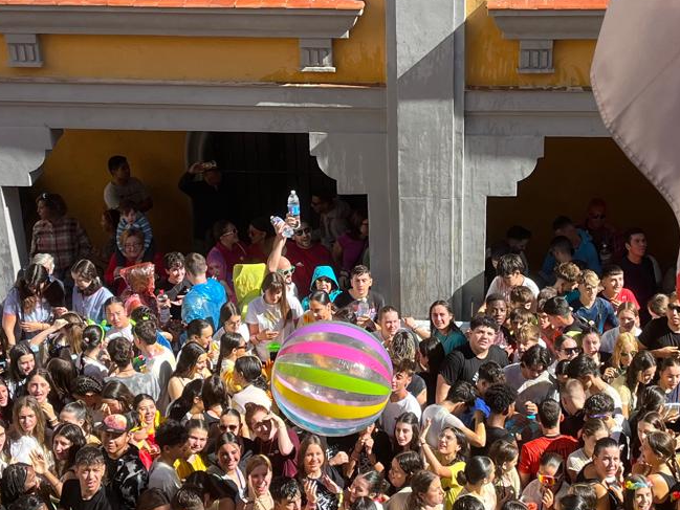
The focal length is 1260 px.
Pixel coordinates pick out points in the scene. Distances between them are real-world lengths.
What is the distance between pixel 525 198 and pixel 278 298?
4.63 metres

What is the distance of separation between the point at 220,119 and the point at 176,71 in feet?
1.71

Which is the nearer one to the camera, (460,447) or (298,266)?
(460,447)

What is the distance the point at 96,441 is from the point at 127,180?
5.23 m

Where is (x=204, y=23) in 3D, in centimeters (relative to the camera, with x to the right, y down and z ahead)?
(-105, -181, 1005)

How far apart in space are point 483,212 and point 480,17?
163 cm

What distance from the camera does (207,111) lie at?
10.5 m

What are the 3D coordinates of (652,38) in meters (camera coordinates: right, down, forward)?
(0.82, -0.57, 3.29)

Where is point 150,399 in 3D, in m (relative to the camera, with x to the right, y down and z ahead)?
(-1.19, 0.92, 8.01)

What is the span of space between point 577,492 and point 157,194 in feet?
25.7

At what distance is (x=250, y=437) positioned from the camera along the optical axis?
298 inches

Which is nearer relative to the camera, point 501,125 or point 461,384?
point 461,384

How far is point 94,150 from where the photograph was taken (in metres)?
13.1

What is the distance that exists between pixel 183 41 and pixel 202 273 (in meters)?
1.90

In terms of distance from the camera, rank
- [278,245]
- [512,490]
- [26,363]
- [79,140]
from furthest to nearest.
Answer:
[79,140] → [278,245] → [26,363] → [512,490]

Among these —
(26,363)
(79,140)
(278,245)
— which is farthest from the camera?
(79,140)

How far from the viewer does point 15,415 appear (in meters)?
7.57

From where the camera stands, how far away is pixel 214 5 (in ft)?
32.5

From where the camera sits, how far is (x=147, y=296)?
10.1 metres

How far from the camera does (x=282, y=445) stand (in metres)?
7.48

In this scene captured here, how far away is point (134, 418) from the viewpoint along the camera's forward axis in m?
7.54

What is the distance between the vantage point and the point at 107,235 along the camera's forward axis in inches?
505

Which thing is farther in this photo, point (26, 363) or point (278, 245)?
point (278, 245)
